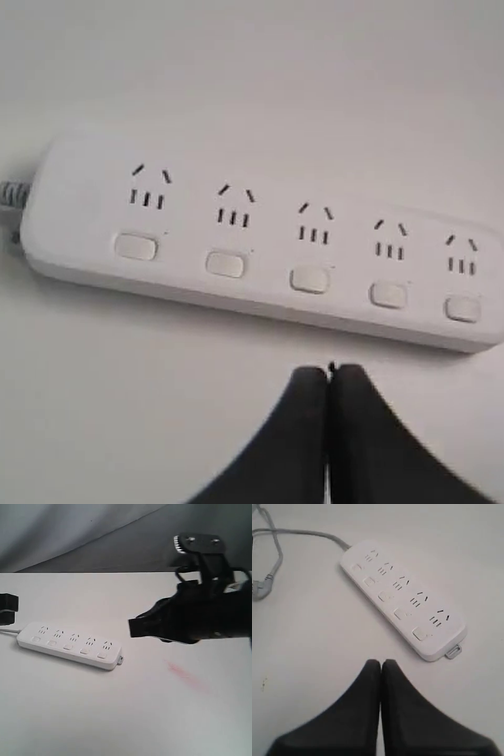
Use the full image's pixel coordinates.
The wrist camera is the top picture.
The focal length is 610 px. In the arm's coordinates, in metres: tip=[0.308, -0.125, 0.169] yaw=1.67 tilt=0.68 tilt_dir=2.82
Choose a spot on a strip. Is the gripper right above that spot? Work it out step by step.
Strip: at (267, 242)
Spot straight below the gripper: (203, 432)
Error right in the image ~ 0.023 m
Error up in the image ~ 0.087 m
Image right, in the arm's axes = (cos(yaw), sin(yaw)) = (cos(1.67), sin(1.67)) = (-0.099, 0.995)
Image up, in the arm's axes = (-sin(yaw), cos(yaw)) = (-0.995, -0.099)
Move = error right * image right + error up * image up = 0.023 * (-0.099, 0.995) + 0.087 * (-0.995, -0.099) = (-0.089, 0.014) m
New position = tip + move = (0.308, -0.125) + (-0.089, 0.014) = (0.219, -0.111) m
Distance to move = sqrt((-0.089)**2 + 0.014**2) = 0.090 m
Lined up (within 0.02 m)? 0.090 >= 0.02, so no
